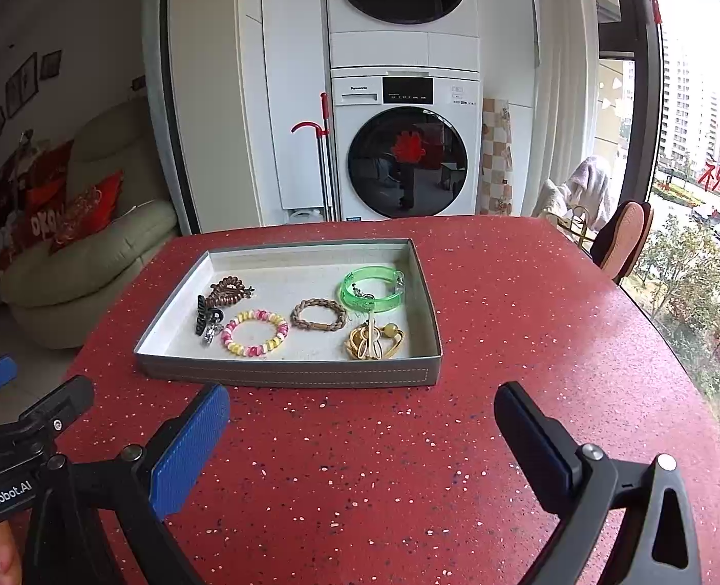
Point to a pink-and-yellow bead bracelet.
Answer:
(255,333)

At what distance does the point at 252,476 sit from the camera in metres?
0.193

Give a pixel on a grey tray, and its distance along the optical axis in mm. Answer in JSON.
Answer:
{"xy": [288, 372], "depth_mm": 247}

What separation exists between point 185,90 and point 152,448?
1.136m

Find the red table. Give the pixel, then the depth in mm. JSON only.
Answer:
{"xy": [523, 305], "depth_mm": 339}

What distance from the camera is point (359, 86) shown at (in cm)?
102.2

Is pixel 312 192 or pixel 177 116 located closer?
pixel 177 116

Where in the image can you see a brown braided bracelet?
(318, 315)

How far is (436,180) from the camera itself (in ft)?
4.080

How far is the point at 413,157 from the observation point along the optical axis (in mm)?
1189

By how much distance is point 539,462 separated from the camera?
0.069m

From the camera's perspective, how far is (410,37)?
2.929 feet

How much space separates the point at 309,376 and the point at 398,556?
0.156 meters

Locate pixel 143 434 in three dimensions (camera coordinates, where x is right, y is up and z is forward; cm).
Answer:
(-19.5, -12.7, 21.4)

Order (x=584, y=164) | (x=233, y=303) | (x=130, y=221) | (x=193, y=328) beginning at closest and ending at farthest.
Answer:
(x=193, y=328) → (x=233, y=303) → (x=584, y=164) → (x=130, y=221)

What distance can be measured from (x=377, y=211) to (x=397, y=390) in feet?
3.813

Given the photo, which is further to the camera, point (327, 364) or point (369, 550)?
point (327, 364)

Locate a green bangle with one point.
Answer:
(371, 288)

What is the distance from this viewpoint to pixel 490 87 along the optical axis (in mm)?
1106

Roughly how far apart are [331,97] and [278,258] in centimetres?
94.8

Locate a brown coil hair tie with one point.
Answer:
(229, 290)

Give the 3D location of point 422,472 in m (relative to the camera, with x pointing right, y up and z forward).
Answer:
(0.044, -0.127, 0.194)

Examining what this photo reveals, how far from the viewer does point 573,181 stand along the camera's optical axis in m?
0.714
